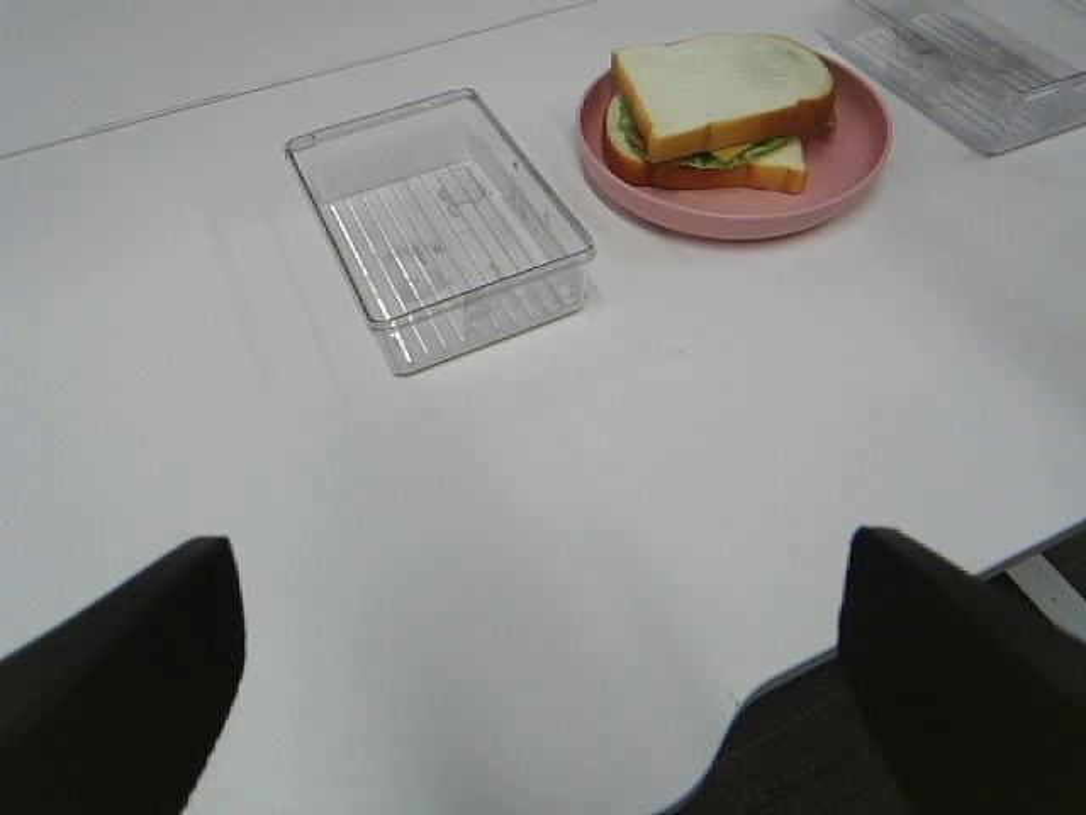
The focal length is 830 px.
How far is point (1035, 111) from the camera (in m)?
0.560
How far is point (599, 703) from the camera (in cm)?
35.0
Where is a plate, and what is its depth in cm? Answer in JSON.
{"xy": [845, 160], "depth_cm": 57.1}
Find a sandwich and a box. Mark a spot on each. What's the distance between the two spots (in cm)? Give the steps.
Sandwich: pixel (710, 111), depth: about 53.5 cm
Box: pixel (462, 253), depth: about 53.8 cm
Difference across the image: about 18.2 cm
Depth difference = 53.8 - 53.5 = 0.3 cm
Distance = sqrt(difference across the image^2 + depth difference^2) = sqrt(18.2^2 + 0.3^2) = 18.2 cm
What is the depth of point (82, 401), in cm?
47.0
